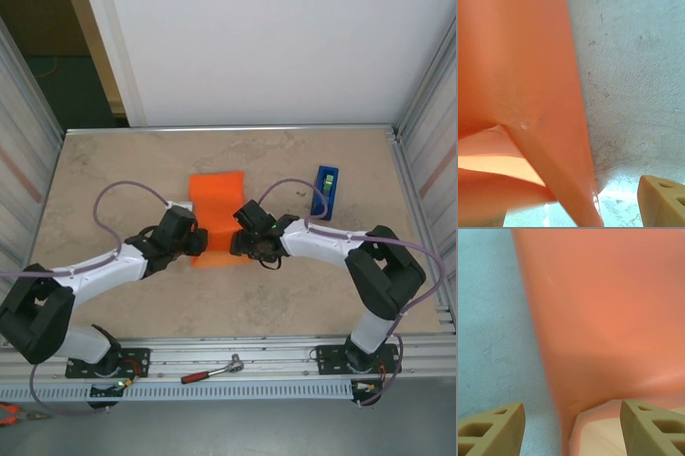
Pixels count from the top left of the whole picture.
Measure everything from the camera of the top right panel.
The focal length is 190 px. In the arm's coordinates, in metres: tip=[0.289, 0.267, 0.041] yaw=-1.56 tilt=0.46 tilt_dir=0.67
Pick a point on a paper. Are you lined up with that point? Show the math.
Paper: pixel (501, 63)
Going straight down, the gripper lands at: (587, 164)
Gap right in the image ~ -0.059 m
Gap up in the image ~ 0.066 m
Image right, in the arm's axes = (cos(yaw), sin(yaw)) = (cos(-1.56), sin(-1.56)) = (0.011, -1.000)
Image up, in the arm's axes = (-sin(yaw), cos(yaw)) = (1.000, 0.011)
Move = gap right * image right + gap up * image up = -0.059 * (0.011, -1.000) + 0.066 * (1.000, 0.011) = (0.065, 0.060) m
Goal = tip + move = (0.289, 0.267) + (0.065, 0.060) = (0.354, 0.327) m
Length of the move = sqrt(0.065**2 + 0.060**2) = 0.088 m
Lined up (within 0.02 m)? 0.088 >= 0.02, so no
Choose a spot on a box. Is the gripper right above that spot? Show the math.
Box: pixel (476, 163)
Going straight down, the gripper lands at: (587, 164)
Gap right in the image ~ -0.085 m
Gap up in the image ~ -0.007 m
Image right, in the arm's axes = (cos(yaw), sin(yaw)) = (cos(-1.56), sin(-1.56)) = (0.011, -1.000)
Image up, in the arm's axes = (-sin(yaw), cos(yaw)) = (1.000, 0.011)
Move = gap right * image right + gap up * image up = -0.085 * (0.011, -1.000) + (-0.007) * (1.000, 0.011) = (-0.008, 0.085) m
Goal = tip + move = (0.289, 0.267) + (-0.008, 0.085) = (0.281, 0.352) m
Length of the move = sqrt((-0.008)**2 + 0.085**2) = 0.085 m
Lined up (within 0.02 m)? 0.085 >= 0.02, so no
